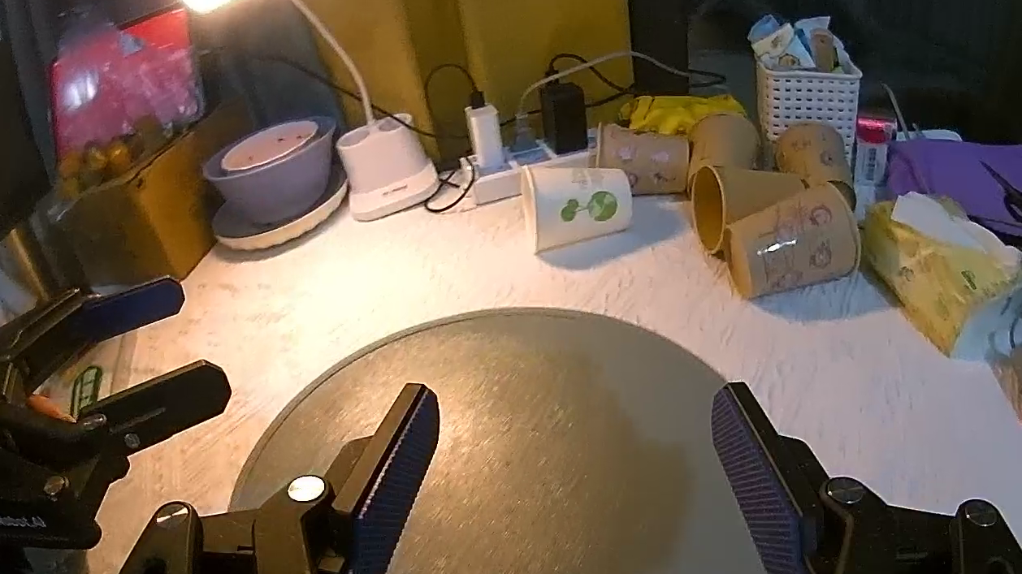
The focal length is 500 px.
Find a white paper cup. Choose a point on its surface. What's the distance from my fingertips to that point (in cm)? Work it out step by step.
Where the fingertips would meet: pixel (578, 395), depth ≈ 12.9 cm
White paper cup: pixel (565, 205), depth ≈ 38.6 cm
Ahead = object depth − fingertip depth = 38.6 − 12.9 = 25.7 cm
Right of the fingertips ≈ -0.8 cm
Down from the fingertips ≈ -7.8 cm
Total distance = √(ahead² + right² + down²) = √(25.7² + (-0.8)² + (-7.8)²) = 26.9 cm
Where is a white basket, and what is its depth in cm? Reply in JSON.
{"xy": [791, 98], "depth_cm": 42.5}
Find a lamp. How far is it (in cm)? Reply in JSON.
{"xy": [389, 171], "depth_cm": 52.1}
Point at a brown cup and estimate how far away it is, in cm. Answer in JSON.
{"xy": [800, 241], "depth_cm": 30.5}
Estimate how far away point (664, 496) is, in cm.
22.6
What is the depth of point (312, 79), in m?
0.495
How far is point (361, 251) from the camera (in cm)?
44.8
